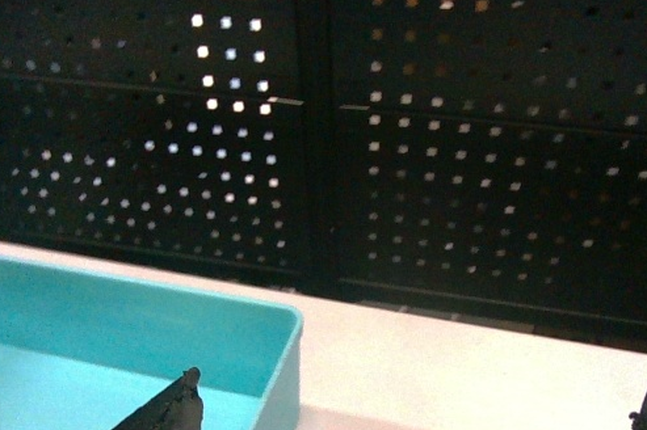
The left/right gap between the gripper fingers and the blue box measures 28 centimeters left.
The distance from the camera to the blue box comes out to 44 centimeters.
